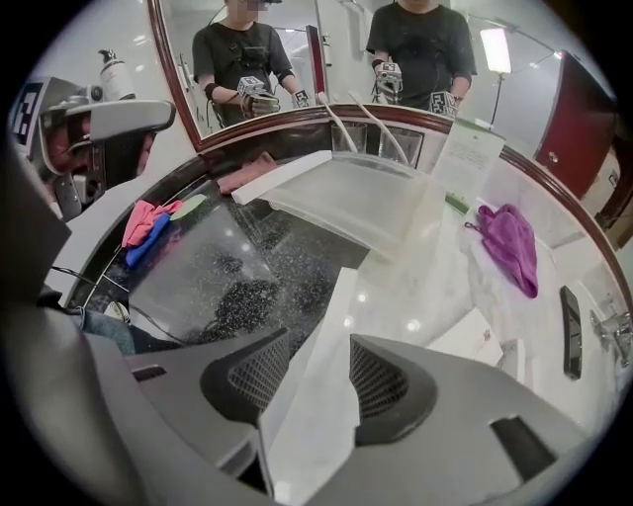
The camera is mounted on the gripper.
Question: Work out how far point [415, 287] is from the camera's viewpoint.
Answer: 14.0 cm.

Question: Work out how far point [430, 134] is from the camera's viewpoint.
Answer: 20.2 cm.

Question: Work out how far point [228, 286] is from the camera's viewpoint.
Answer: 16.5 cm.

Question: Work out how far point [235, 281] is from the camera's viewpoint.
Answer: 16.8 cm.

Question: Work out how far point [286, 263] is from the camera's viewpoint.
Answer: 17.6 cm.

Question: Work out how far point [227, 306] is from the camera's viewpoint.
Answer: 15.0 cm.

